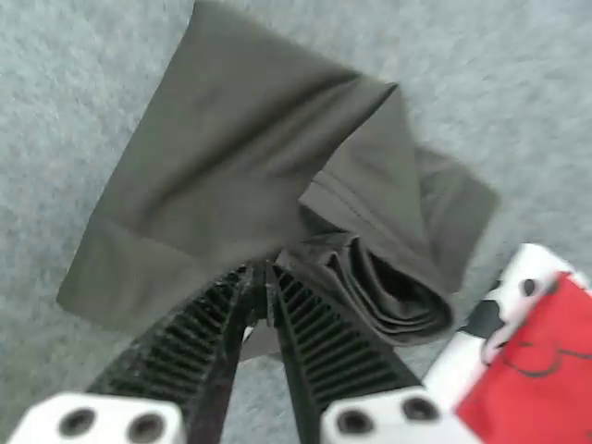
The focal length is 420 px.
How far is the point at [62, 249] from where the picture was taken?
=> 20.5 cm from the camera.
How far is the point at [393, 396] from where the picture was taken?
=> 7.8 cm from the camera.
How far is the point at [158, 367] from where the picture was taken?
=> 8.7 cm from the camera.
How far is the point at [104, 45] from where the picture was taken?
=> 19.7 cm from the camera.
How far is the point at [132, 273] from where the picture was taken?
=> 20.0 cm from the camera.
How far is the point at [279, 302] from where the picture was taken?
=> 11.4 cm from the camera.
